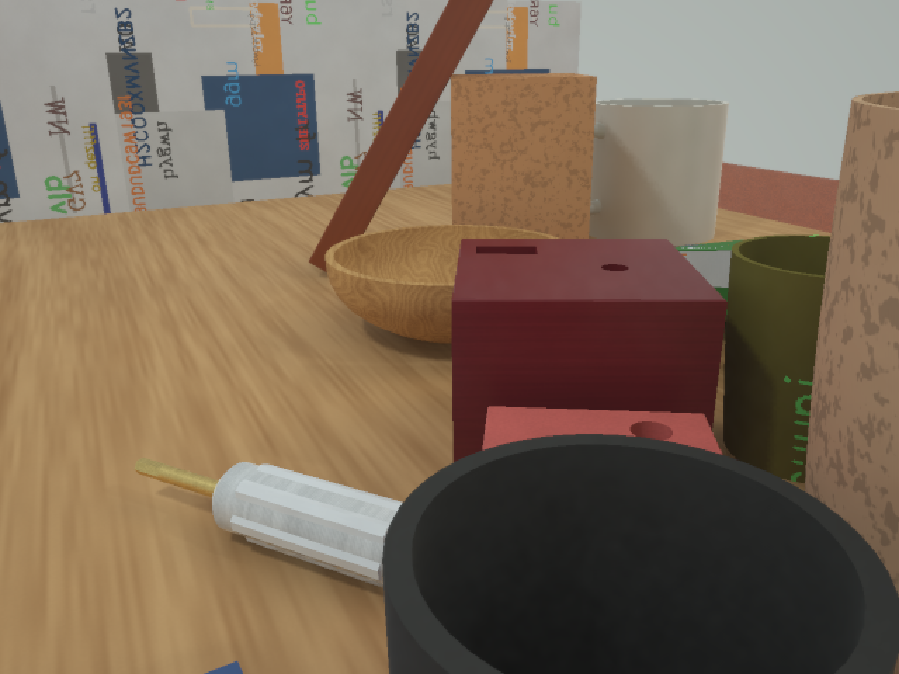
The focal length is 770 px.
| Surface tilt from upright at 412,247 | 15° |
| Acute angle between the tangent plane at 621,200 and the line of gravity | 0° |
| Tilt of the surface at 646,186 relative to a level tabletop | 90° |
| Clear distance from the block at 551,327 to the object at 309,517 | 3.4 cm |
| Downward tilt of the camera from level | 20° |
